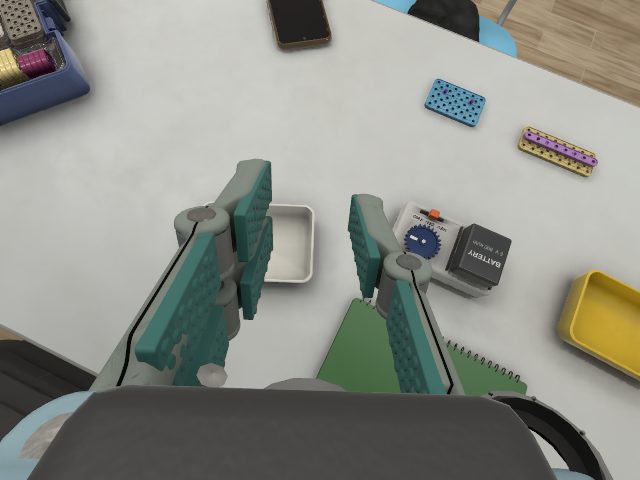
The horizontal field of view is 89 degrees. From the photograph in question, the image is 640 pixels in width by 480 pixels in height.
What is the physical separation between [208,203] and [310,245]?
0.413ft

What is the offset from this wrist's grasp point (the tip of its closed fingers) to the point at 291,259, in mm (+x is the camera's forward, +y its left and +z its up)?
(256, 30, -27)

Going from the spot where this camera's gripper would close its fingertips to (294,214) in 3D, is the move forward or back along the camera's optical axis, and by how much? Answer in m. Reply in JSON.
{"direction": "forward", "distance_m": 0.262}

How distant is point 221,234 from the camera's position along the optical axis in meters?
0.09

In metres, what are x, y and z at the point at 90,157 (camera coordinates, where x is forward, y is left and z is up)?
(0.413, 0.290, 0.104)

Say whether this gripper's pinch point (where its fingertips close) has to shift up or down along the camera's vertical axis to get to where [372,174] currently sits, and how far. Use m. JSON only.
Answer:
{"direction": "up", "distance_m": 0.081}

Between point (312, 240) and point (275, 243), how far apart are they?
0.05m

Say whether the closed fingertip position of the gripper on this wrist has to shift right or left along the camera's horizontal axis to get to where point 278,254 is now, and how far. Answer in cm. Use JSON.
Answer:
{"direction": "left", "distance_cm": 4.5}

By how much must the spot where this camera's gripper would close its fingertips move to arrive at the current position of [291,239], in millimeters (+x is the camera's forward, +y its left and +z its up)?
(262, 30, -3)

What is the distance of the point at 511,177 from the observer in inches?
17.01

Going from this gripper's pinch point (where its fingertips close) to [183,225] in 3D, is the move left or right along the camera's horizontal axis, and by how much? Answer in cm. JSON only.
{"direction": "left", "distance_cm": 3.2}

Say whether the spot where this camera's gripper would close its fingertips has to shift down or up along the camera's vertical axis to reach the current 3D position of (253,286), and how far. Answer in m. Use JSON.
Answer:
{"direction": "down", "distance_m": 0.020}

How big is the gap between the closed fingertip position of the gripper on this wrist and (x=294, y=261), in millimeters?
258

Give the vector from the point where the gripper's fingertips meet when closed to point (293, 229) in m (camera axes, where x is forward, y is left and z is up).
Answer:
(0.265, 0.028, 0.009)

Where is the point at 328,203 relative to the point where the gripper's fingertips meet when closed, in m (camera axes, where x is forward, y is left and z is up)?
(0.279, -0.015, 0.042)

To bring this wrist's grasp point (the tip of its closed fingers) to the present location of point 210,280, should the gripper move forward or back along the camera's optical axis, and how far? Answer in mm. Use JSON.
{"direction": "back", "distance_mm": 51}

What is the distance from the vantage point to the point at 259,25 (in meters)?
0.48

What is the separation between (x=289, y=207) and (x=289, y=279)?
0.08 metres

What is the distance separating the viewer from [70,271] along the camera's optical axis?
1.235 feet

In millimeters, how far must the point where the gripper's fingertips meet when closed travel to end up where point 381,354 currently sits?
269
